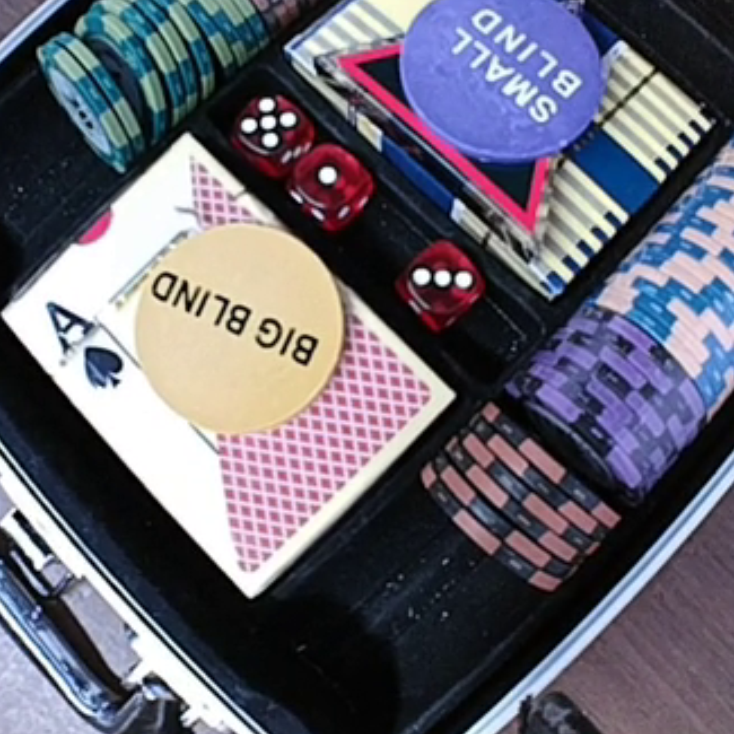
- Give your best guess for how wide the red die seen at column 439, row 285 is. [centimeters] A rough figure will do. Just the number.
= 2
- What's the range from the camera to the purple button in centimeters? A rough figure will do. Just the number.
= 16
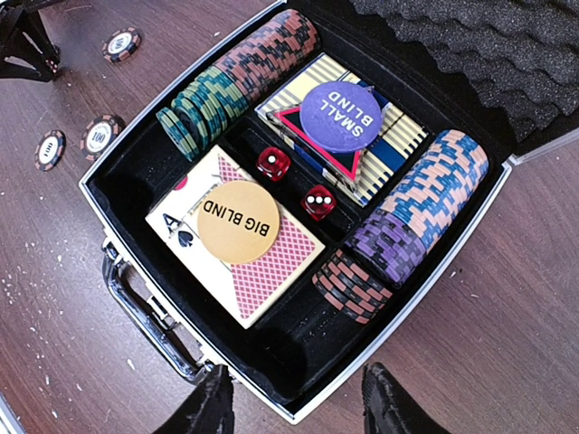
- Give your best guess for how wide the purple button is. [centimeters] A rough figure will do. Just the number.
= 5
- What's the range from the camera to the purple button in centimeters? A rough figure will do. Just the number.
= 17
